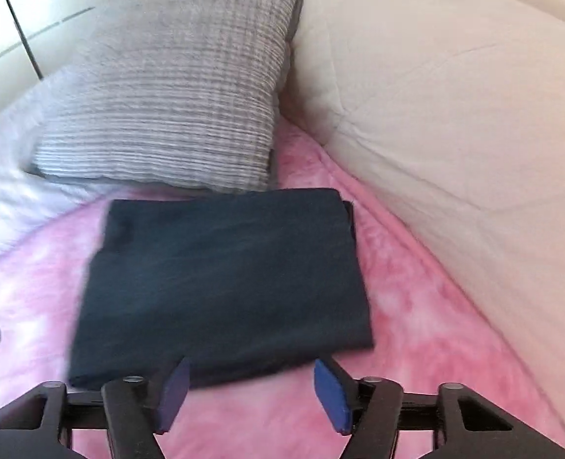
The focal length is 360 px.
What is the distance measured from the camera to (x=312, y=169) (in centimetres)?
51.9

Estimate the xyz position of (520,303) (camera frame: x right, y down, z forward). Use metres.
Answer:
(0.205, 0.055, 0.257)

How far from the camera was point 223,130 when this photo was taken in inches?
17.69

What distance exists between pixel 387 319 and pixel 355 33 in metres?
0.34

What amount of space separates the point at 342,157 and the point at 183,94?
9.01 inches

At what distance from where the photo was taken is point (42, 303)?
42.1 cm

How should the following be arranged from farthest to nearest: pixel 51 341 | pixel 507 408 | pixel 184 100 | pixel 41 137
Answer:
pixel 41 137, pixel 184 100, pixel 51 341, pixel 507 408

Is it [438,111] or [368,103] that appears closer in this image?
[438,111]

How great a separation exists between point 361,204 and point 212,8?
35.2cm

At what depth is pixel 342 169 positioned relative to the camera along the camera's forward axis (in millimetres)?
499

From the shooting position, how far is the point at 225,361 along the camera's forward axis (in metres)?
0.30

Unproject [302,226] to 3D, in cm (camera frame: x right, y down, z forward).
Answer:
(2.2, -0.4, 40.0)

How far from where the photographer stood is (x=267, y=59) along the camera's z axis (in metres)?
0.47

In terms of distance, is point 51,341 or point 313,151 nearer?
point 51,341

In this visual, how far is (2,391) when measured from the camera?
12.76 inches

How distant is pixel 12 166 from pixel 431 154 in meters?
0.64

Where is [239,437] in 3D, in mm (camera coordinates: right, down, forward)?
(-34, 177, 272)

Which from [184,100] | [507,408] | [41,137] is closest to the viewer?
[507,408]

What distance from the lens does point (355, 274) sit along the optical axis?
13.59 inches

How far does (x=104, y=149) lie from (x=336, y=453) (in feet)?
1.56

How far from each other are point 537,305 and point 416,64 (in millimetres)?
251

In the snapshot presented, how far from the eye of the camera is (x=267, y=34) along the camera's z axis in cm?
47.1

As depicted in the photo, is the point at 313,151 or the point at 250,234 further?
the point at 313,151
